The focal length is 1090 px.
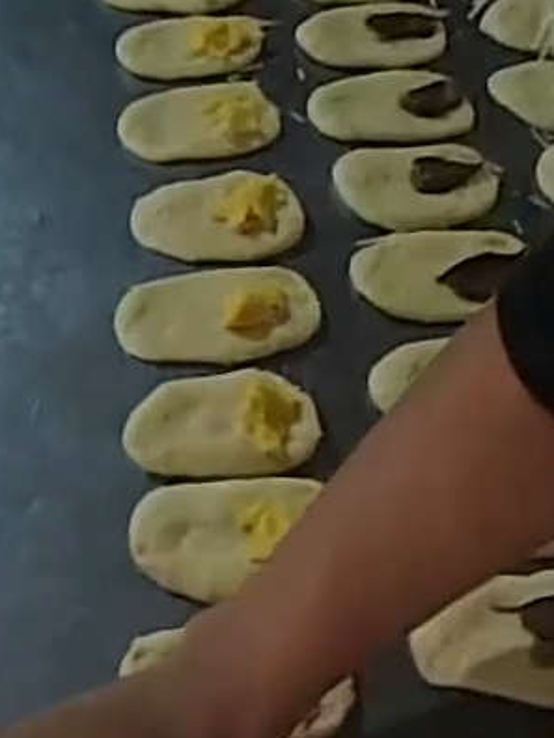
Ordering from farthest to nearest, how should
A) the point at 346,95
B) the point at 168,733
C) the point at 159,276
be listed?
1. the point at 346,95
2. the point at 159,276
3. the point at 168,733

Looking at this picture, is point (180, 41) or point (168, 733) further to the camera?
point (180, 41)

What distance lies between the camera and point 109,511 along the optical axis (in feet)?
1.723

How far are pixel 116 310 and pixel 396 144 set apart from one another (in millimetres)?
199

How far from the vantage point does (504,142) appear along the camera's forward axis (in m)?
0.647

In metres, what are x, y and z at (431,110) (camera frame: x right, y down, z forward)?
(0.093, -0.157, 0.655)

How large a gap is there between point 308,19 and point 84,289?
0.242 meters

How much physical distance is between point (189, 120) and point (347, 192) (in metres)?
0.107

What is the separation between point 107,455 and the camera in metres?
0.535

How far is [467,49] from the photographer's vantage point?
67.5cm

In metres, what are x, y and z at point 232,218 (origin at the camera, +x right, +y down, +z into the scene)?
(-0.025, -0.083, 0.594)

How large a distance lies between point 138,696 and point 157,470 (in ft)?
0.495

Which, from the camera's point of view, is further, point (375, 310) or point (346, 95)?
point (346, 95)

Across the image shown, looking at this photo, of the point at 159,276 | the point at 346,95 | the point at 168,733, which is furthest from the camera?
the point at 346,95

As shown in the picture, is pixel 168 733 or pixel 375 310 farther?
pixel 375 310

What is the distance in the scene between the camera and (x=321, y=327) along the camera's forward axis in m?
0.576

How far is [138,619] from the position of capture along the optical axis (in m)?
0.503

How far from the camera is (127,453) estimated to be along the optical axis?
532mm

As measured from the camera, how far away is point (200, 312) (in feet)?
1.877

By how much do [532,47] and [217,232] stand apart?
245 millimetres

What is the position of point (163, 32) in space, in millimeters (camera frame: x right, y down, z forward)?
(-72, -214, 668)

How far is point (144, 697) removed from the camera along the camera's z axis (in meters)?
0.398

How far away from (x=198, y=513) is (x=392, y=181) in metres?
0.221
